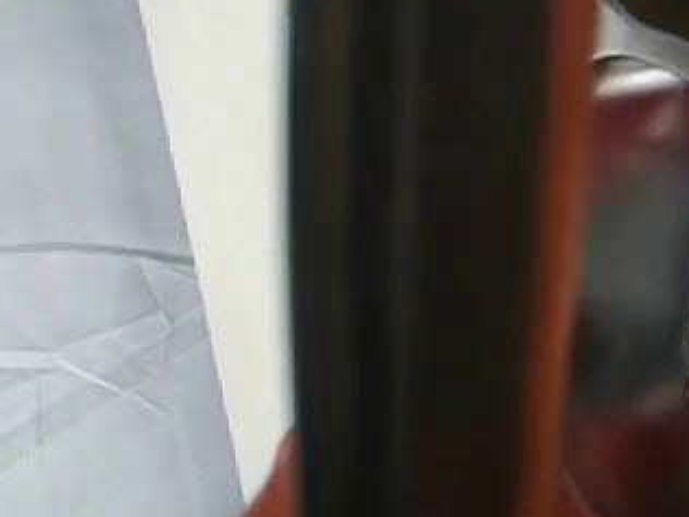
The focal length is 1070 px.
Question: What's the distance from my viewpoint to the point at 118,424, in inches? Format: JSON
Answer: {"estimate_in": 26.7}

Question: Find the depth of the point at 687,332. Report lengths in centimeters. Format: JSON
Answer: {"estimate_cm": 27.4}

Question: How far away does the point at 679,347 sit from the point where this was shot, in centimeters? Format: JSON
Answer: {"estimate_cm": 27.5}

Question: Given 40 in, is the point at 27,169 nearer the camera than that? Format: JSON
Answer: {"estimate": true}

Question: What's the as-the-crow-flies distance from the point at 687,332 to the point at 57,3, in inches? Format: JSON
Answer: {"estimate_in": 17.0}

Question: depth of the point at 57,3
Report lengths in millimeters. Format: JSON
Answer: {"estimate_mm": 592}

